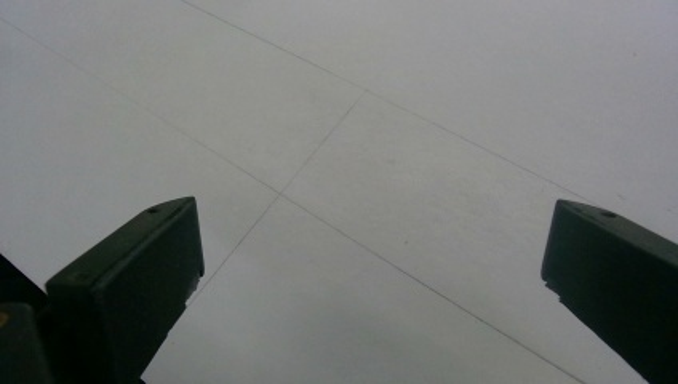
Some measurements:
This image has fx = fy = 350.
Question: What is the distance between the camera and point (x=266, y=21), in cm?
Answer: ~26.2 centimetres

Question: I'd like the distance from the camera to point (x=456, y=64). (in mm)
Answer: ~242 millimetres

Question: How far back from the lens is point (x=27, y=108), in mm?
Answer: ~225 millimetres

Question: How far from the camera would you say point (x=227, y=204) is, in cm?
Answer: ~19.5 centimetres

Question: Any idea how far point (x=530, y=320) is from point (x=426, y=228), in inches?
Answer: ~2.6 inches

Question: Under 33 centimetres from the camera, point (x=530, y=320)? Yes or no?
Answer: Yes

